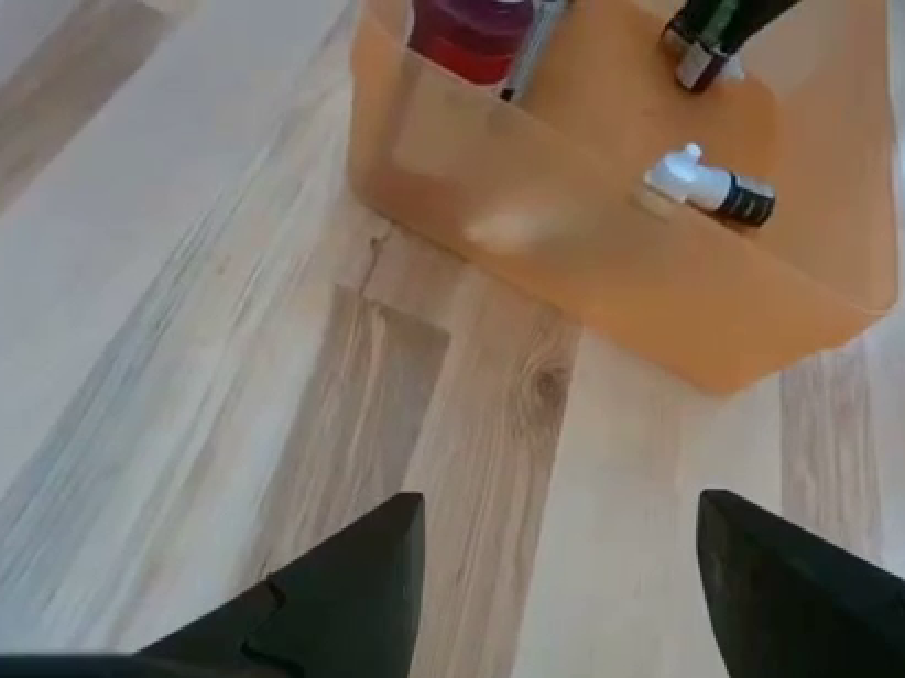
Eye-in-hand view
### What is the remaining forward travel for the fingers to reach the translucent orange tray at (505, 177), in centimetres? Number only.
12.9

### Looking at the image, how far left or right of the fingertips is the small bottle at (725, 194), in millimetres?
86 right

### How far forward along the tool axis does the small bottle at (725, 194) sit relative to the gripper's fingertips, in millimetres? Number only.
224

